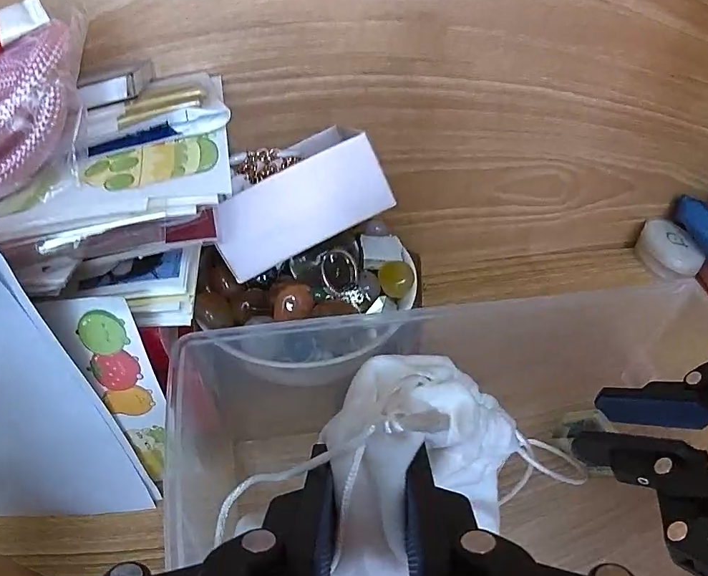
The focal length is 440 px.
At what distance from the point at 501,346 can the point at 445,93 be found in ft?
0.46

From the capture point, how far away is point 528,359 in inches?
7.81

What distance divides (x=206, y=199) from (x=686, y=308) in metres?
0.24

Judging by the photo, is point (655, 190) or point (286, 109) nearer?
point (286, 109)

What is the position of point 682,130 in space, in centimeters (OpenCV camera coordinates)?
(26.5, -14.2, 27.2)

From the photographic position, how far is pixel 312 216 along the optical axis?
172mm

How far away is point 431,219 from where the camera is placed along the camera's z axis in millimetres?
280

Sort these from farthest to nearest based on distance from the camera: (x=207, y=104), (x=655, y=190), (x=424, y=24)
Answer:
(x=655, y=190) > (x=424, y=24) > (x=207, y=104)

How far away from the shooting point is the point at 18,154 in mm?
100

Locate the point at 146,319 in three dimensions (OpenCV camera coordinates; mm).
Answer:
(-70, 9, 137)

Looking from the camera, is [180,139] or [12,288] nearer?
[12,288]

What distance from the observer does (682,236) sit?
0.32m

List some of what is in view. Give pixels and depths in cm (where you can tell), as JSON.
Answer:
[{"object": "white drawstring pouch", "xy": [411, 443], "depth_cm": 10.7}, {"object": "clear plastic bin", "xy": [203, 342]}]

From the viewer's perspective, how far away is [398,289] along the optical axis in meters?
0.21

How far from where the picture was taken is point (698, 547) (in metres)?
0.08

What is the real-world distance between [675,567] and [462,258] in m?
0.24

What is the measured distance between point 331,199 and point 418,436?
0.10 m

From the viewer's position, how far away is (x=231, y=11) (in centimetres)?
17.0
